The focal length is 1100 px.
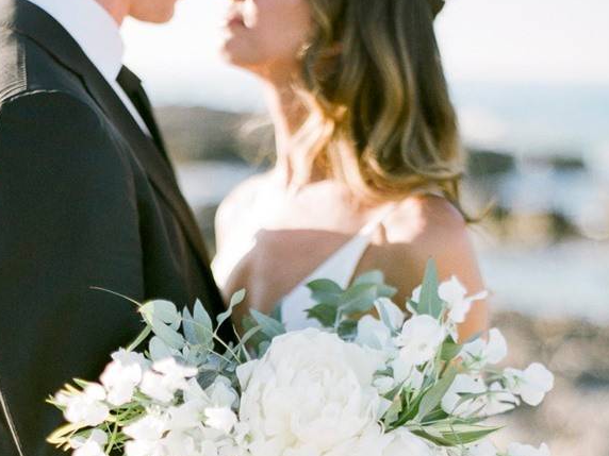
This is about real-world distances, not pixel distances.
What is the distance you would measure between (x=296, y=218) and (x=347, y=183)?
0.79ft

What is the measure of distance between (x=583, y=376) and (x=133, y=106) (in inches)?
338

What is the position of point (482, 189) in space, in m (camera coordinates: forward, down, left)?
(18.16, -0.63, -2.92)

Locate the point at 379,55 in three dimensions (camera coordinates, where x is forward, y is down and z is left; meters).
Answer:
(3.33, -0.52, -0.23)

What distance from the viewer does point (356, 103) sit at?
11.3 feet

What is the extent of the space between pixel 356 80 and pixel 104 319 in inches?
65.2

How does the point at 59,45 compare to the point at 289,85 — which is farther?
the point at 289,85

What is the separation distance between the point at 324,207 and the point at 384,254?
378 millimetres

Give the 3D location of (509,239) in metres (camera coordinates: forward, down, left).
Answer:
(16.71, 0.18, -3.09)

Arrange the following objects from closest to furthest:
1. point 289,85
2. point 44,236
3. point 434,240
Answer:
point 44,236 → point 434,240 → point 289,85

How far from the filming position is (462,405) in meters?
1.94

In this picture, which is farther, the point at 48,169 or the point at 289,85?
the point at 289,85

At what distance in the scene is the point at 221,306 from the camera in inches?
95.5

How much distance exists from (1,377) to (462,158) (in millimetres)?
1881

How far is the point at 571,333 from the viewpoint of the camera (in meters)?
11.9

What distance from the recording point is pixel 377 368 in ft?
6.31

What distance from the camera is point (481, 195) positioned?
16364 mm

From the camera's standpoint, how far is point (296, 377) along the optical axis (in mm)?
1843

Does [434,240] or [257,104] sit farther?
[257,104]

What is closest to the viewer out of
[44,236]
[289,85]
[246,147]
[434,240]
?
[44,236]

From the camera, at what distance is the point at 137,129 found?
2.28m

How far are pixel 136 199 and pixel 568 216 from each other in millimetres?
17082

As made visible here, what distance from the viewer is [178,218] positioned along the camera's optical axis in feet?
7.48
